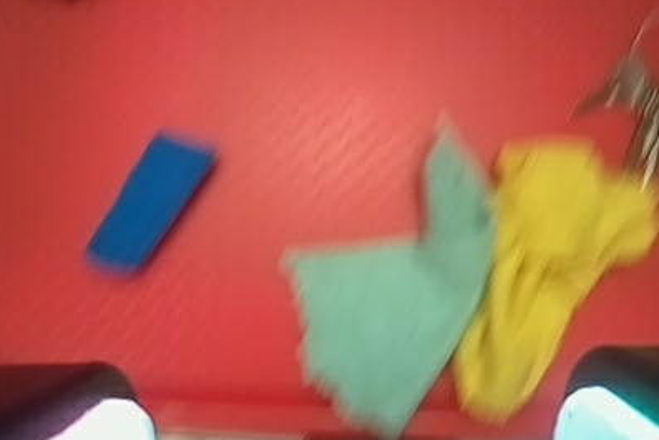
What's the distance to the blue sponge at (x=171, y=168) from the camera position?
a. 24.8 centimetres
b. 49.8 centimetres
a
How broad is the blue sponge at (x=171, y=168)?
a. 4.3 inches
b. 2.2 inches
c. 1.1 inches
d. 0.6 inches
c
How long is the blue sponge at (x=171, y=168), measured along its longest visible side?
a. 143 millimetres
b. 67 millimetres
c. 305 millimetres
b
